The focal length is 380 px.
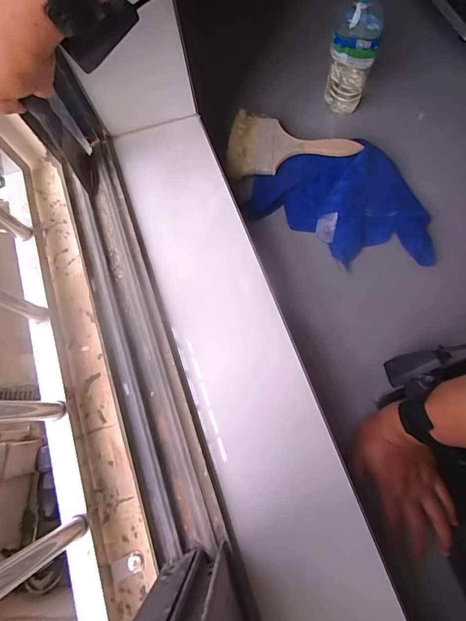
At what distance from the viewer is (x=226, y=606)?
0.330m

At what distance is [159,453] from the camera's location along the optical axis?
0.447 m

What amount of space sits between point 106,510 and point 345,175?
0.535 metres

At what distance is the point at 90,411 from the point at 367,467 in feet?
1.080

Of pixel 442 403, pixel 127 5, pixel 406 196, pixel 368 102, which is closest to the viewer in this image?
pixel 127 5

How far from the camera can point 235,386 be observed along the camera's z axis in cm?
44.5

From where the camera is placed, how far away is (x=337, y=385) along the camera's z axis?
54.4 cm

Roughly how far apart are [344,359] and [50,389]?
381mm

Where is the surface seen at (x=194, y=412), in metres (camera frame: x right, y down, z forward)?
(-0.039, 0.104, 0.434)

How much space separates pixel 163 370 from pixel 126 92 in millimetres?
359

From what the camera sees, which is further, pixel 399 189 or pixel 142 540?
pixel 399 189

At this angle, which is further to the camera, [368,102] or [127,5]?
[368,102]

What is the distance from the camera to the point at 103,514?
1.501 ft

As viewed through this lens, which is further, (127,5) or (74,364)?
(74,364)

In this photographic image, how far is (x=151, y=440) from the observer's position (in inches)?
17.58

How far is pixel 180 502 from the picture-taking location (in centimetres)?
43.6

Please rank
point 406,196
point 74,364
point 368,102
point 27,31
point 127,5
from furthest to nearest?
point 368,102 > point 406,196 > point 74,364 > point 127,5 > point 27,31

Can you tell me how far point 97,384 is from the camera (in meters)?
0.477

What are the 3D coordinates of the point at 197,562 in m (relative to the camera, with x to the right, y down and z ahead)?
(-0.029, 0.219, 0.383)

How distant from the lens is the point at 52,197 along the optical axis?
54.5 cm

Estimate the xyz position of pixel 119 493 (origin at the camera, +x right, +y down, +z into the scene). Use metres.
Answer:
(-0.120, 0.191, 0.455)

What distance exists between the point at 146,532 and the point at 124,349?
189 mm

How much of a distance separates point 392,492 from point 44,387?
409mm
